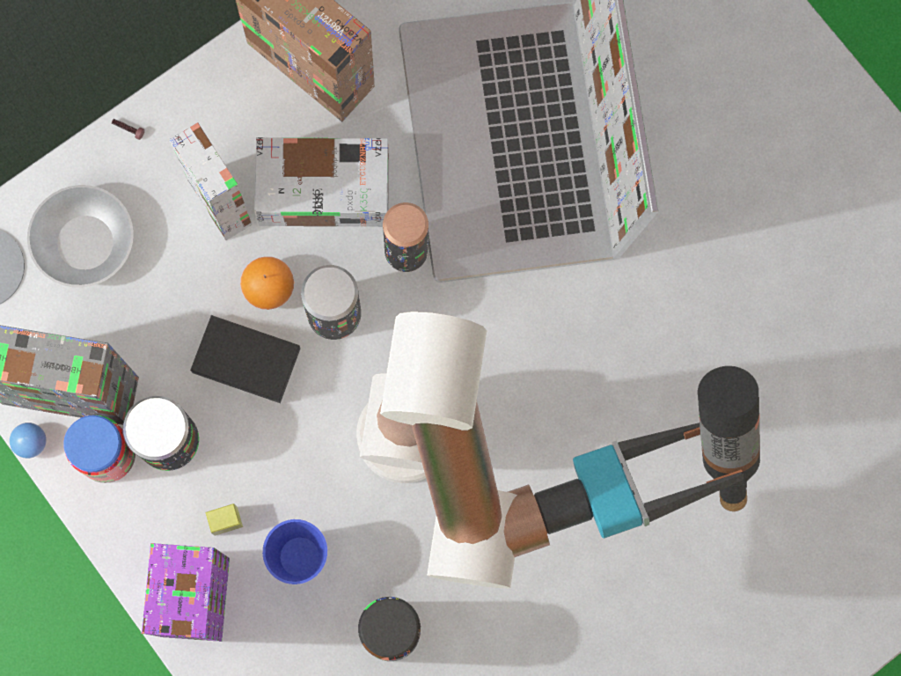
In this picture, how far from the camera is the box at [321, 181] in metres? 2.08
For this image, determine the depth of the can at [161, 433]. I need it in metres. 1.98
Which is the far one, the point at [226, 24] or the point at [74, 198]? point at [226, 24]
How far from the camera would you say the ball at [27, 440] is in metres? 2.04
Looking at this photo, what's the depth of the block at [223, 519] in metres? 2.03
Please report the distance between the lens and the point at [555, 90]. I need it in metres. 2.17
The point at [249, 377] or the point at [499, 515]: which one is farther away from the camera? point at [249, 377]
